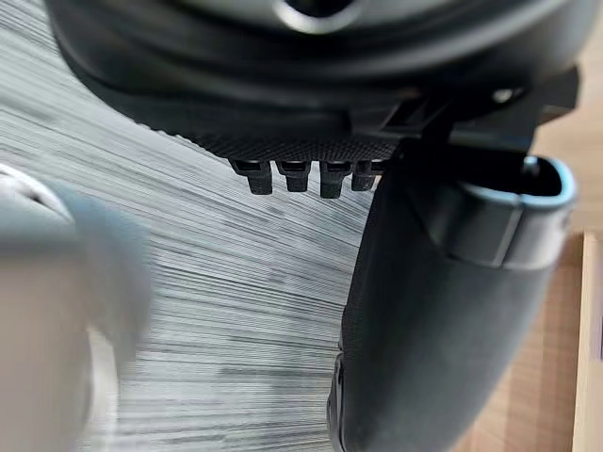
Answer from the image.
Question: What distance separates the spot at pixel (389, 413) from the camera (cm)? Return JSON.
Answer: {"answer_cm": 6.1}

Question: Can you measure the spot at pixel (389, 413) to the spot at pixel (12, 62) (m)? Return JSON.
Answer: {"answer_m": 0.710}

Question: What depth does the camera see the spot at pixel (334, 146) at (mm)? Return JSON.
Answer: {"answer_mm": 63}

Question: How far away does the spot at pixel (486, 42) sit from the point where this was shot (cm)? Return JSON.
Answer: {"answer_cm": 3.8}

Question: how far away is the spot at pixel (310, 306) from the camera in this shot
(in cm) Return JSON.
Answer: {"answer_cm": 76.7}

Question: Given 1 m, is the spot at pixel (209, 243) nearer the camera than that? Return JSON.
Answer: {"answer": true}

